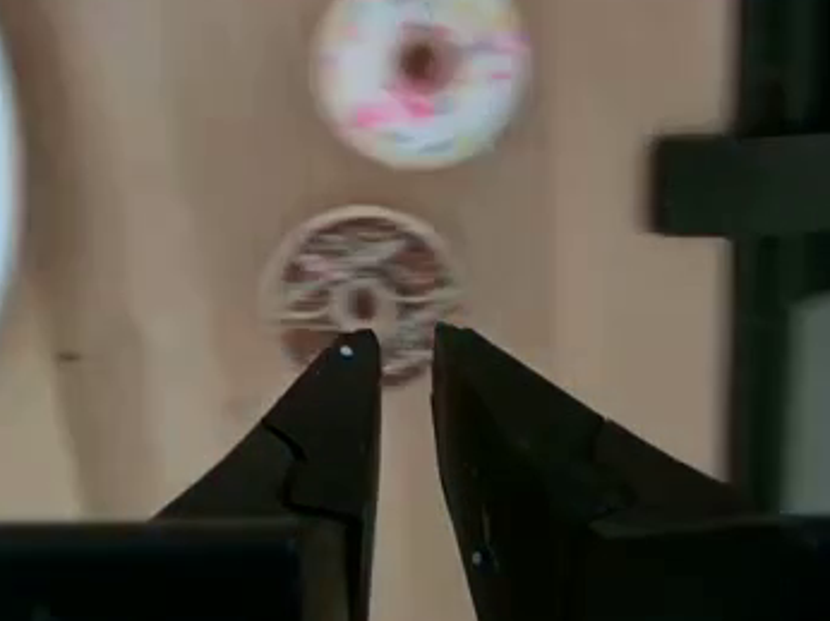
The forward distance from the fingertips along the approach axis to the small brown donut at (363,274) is 9 cm.
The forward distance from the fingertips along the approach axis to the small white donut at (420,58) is 9 cm.
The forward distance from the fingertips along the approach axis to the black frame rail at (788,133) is 9 cm.
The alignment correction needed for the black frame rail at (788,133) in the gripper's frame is 11 cm to the right and 1 cm up.
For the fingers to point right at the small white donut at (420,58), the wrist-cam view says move up.
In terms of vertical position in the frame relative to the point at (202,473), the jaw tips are further up.
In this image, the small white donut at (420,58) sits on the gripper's right.
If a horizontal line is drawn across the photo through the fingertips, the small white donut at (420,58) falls above it.
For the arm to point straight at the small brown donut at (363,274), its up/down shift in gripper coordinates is 3 cm down.
